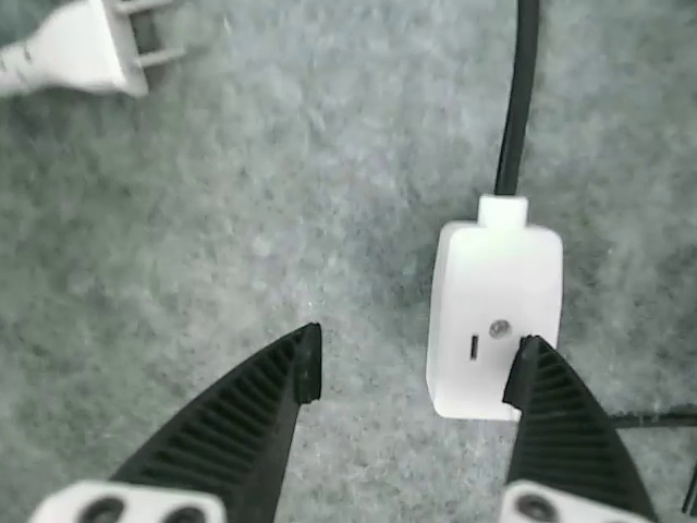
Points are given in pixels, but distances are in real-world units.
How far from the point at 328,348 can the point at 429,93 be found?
0.077 m

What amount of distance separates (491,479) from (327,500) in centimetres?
5.2

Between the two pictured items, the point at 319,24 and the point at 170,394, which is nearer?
the point at 319,24

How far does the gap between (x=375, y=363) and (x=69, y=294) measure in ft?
0.304

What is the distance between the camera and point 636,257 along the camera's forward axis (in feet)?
0.441

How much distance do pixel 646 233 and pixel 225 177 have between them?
0.379 feet

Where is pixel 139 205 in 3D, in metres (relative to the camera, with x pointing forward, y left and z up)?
(0.139, 0.062, 0.016)

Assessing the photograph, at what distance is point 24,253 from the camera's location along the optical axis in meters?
0.144

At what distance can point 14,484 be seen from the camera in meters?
0.161

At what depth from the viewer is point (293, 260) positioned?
140 mm

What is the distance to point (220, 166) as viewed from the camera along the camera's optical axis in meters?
0.136

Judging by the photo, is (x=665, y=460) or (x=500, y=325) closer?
(x=500, y=325)

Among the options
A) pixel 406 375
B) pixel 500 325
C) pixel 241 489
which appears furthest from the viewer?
pixel 406 375

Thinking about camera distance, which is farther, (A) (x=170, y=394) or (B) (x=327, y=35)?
(A) (x=170, y=394)

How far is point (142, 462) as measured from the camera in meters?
0.078

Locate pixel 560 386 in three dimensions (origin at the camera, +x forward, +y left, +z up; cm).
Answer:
(10.2, -4.2, -2.6)

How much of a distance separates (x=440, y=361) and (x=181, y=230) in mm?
80

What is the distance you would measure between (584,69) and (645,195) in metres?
0.037

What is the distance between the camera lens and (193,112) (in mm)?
133

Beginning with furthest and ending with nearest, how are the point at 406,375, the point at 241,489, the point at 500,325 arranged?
1. the point at 406,375
2. the point at 500,325
3. the point at 241,489

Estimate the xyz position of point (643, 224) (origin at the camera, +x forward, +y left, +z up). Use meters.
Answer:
(0.133, -0.076, 0.010)

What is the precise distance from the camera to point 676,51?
0.406ft

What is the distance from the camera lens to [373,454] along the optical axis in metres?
0.152
